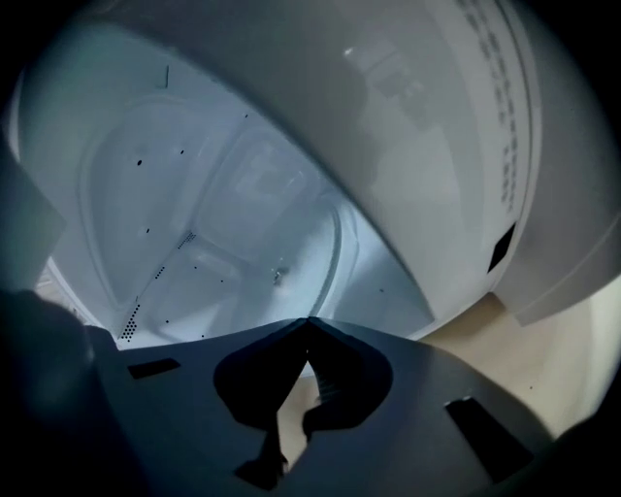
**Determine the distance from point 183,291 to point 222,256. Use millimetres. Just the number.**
110

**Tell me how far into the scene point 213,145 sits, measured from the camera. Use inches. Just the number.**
6.5

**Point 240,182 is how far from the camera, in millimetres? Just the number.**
218

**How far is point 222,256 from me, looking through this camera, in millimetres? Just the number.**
285

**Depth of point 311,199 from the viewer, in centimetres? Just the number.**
22.9

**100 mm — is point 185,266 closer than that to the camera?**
No

